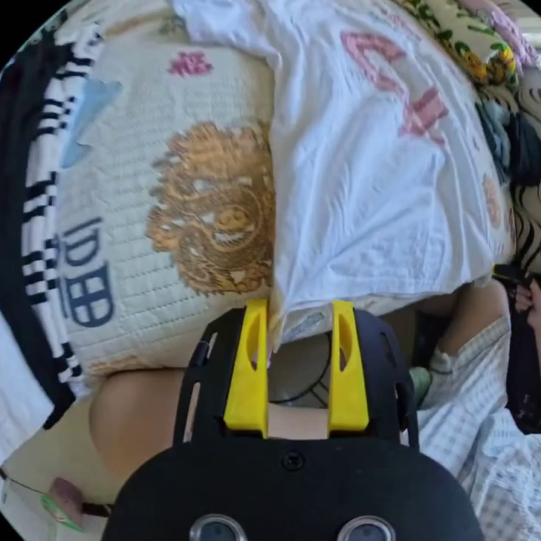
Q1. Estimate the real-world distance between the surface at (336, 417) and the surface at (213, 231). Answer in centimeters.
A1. ~16.3 centimeters

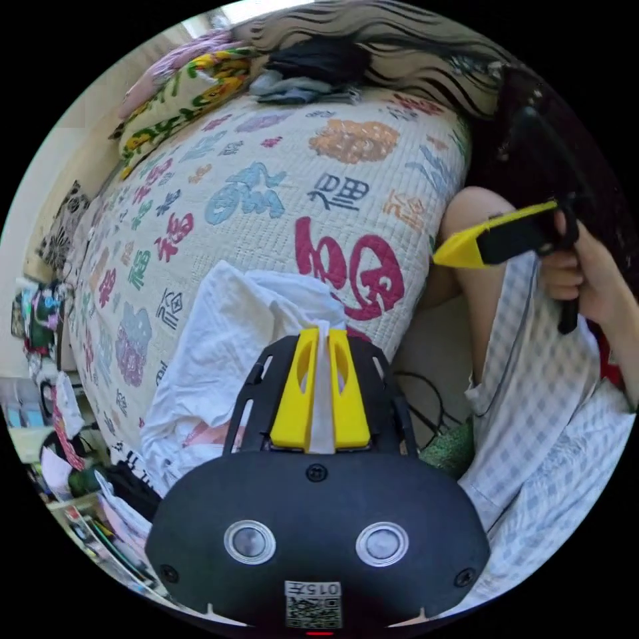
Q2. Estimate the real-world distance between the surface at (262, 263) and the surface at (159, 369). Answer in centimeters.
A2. ~29.1 centimeters

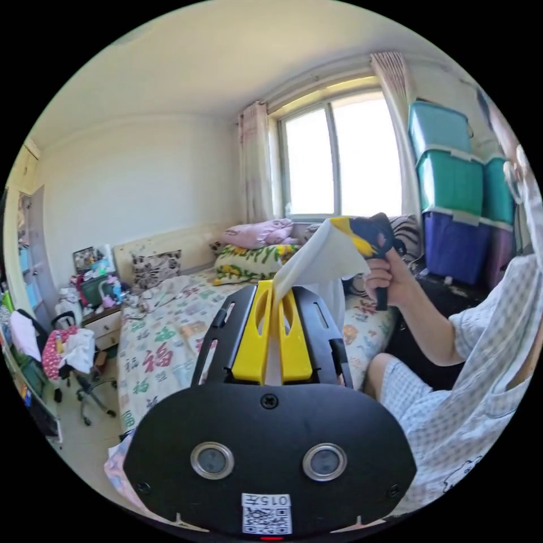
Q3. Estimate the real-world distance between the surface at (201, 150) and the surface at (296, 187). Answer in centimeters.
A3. ~167.1 centimeters

